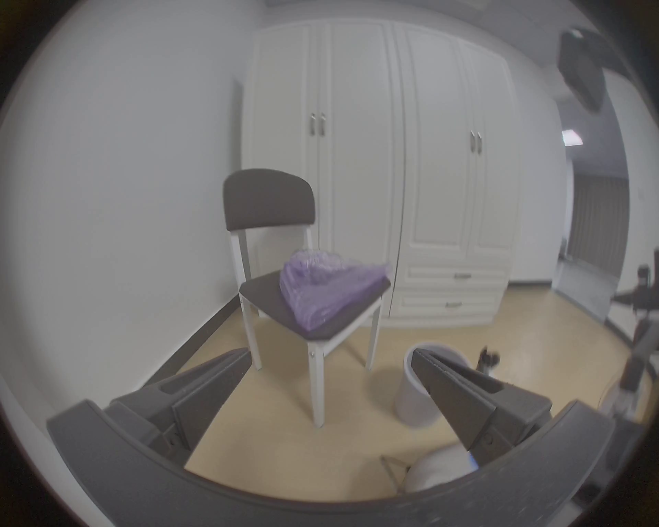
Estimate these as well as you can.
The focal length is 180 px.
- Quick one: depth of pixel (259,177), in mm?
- 542mm
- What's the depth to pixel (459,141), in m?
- 0.639m
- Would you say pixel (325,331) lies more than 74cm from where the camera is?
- No
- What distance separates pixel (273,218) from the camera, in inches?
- 23.7in
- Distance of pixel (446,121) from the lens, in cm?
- 61.6cm
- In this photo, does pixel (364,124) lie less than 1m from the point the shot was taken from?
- Yes
